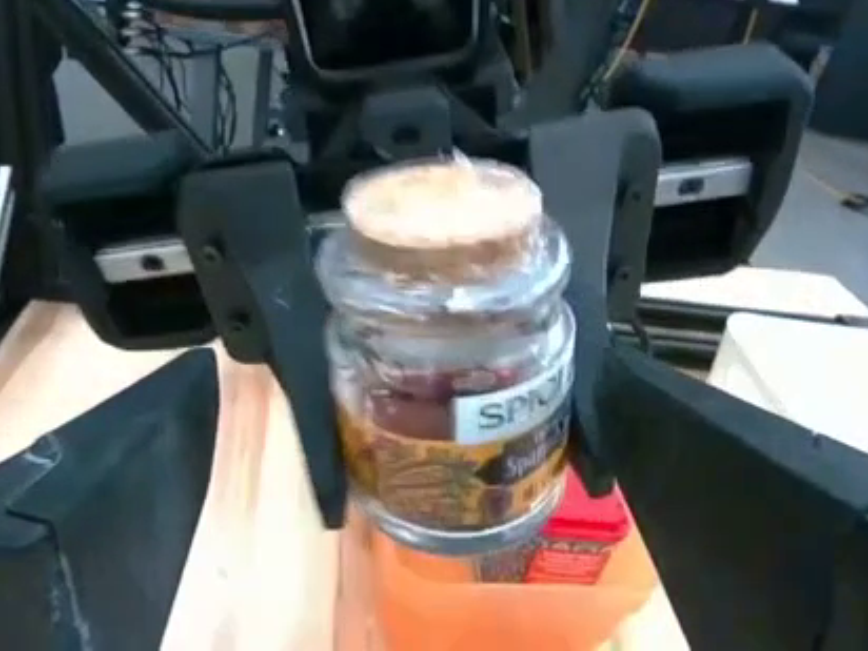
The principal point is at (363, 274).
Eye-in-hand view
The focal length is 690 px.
[request] Where does the cork lid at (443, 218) lie, in m, relative to the point between the gripper's closed fingertips? Use camera axes x right, y down, z forward.
[reply] 0.002, -0.026, -0.008
